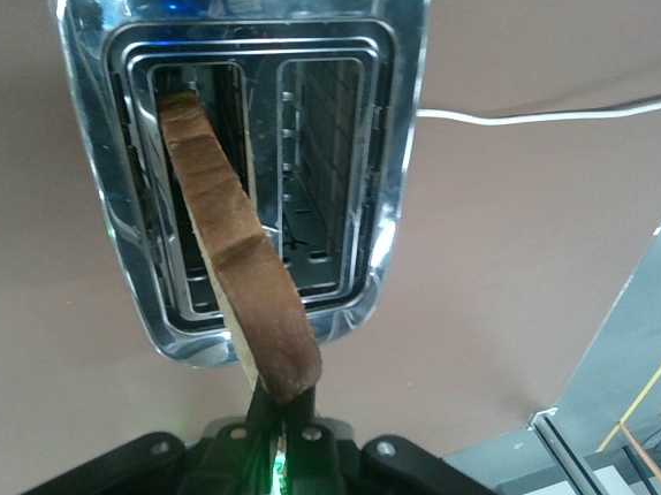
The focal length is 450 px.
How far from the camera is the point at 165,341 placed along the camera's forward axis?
256 millimetres

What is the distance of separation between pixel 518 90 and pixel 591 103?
97mm

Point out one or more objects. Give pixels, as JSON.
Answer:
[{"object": "white cord", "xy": [547, 114]}]

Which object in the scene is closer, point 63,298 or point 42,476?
point 63,298

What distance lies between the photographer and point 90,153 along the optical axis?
185 millimetres

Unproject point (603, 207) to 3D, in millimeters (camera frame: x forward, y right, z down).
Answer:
(579, 352, -51)

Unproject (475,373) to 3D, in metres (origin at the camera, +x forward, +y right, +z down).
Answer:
(0.743, 0.238, 0.208)

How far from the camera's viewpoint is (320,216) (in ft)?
0.991

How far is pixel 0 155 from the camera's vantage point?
337 mm

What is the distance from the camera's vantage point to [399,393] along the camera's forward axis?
712mm

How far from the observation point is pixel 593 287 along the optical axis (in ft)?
2.248

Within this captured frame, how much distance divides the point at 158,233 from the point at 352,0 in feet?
0.452

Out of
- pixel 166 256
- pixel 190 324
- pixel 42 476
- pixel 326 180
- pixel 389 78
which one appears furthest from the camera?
pixel 42 476

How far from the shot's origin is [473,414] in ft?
2.736

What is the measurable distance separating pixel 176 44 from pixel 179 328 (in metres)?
0.155

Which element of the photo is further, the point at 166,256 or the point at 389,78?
the point at 166,256

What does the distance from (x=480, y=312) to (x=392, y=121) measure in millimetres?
490

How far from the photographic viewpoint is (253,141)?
0.200m
